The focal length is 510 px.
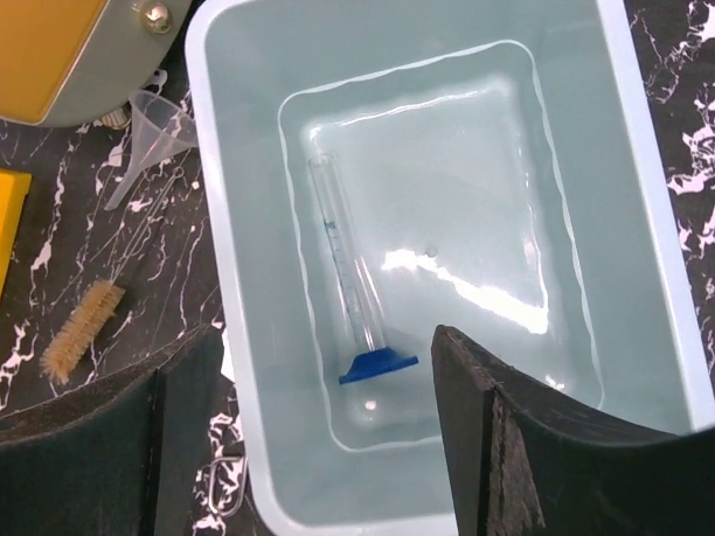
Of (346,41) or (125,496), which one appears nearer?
(125,496)

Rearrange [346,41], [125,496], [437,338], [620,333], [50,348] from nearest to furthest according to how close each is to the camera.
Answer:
1. [125,496]
2. [437,338]
3. [620,333]
4. [346,41]
5. [50,348]

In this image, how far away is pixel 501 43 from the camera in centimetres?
34.2

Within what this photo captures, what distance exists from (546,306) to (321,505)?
8.17 inches

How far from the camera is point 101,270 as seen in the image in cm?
42.9

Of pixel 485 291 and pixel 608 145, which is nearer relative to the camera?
pixel 608 145

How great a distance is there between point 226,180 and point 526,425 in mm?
219

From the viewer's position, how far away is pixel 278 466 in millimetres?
253

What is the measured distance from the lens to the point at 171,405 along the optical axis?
0.346ft

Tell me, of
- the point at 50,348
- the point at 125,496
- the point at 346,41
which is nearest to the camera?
the point at 125,496

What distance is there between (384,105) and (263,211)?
146mm

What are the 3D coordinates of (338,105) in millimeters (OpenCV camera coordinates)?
(-15, -122, 383)

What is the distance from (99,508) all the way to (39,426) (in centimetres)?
1.5

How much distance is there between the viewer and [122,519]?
8.2 centimetres

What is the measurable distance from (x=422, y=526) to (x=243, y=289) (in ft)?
0.465

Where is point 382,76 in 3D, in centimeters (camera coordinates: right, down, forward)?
(1.8, -13.5, 36.0)

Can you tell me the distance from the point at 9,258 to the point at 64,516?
1.536ft

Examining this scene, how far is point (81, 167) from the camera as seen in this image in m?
0.438

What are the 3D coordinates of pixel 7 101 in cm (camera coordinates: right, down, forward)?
(-22.0, -10.5, 31.3)

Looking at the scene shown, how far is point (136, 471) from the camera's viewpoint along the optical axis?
0.289 ft

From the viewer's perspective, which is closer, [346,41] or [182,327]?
[346,41]

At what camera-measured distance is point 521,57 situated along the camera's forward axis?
1.141 feet

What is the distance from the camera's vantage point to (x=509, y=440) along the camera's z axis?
8.0 centimetres
